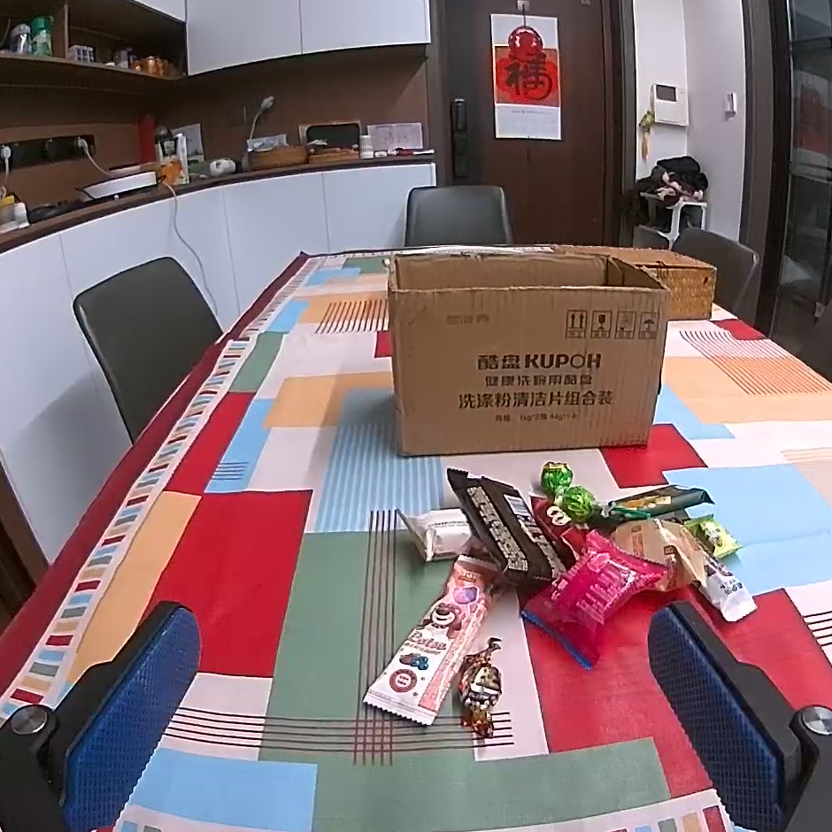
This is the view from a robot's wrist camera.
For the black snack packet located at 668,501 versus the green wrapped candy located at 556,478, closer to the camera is the black snack packet.
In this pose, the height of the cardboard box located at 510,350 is 0.148 metres.
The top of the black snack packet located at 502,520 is 0.034 metres above the work surface.
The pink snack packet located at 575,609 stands 0.040 metres high.
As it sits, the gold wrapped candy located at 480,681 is 0.016 metres tall.
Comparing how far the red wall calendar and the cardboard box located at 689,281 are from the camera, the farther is the red wall calendar.
